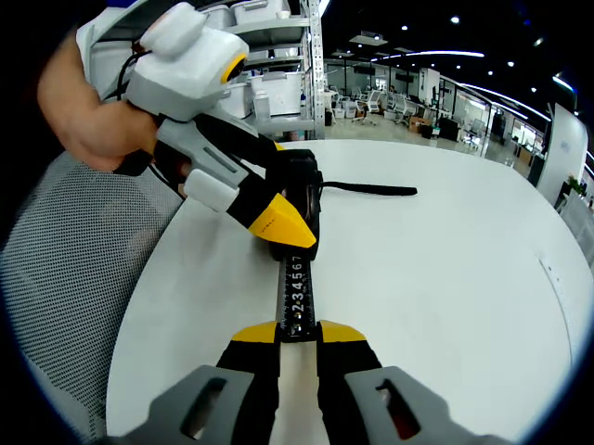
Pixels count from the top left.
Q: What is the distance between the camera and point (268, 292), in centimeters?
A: 15.4 cm
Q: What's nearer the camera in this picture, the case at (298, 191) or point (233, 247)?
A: the case at (298, 191)
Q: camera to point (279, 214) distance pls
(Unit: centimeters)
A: 13.1 cm
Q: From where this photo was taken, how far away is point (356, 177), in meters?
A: 0.295 m
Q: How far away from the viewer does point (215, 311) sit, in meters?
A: 0.141 m
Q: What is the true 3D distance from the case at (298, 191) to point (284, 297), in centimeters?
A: 8.0 cm
